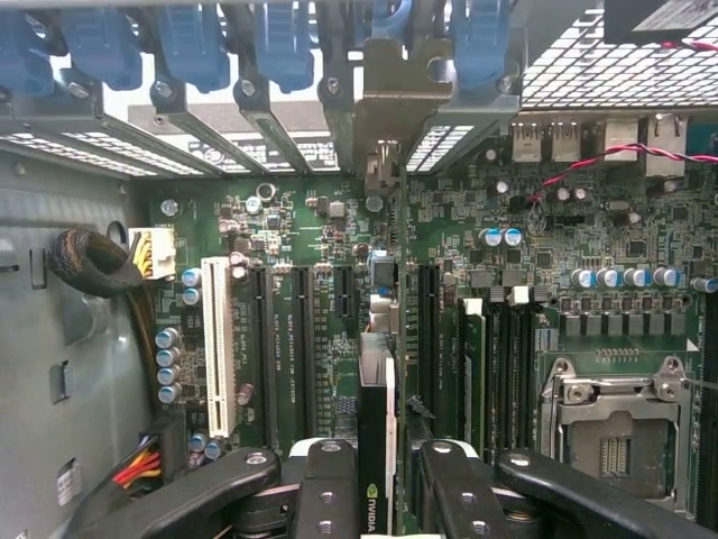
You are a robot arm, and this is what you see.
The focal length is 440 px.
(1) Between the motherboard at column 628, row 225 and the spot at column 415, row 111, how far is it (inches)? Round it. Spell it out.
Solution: Six inches
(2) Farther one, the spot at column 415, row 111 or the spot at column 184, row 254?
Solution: The spot at column 184, row 254
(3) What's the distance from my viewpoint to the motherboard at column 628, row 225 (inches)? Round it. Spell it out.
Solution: Eight inches
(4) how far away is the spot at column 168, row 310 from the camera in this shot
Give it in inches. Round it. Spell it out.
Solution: Nine inches
